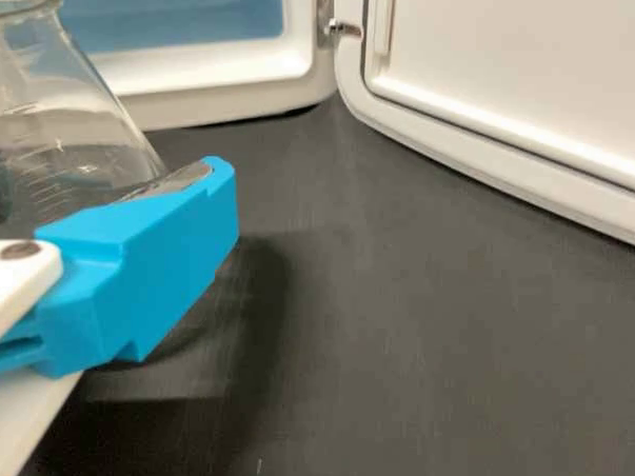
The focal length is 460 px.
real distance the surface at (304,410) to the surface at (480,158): 16.6cm
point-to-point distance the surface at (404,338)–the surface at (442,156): 13.2cm
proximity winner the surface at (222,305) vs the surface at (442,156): The surface at (222,305)
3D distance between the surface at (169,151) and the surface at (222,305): 14.4cm
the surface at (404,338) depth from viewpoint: 17.7cm
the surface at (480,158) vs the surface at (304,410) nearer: The surface at (304,410)
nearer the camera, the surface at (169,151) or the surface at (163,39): The surface at (169,151)
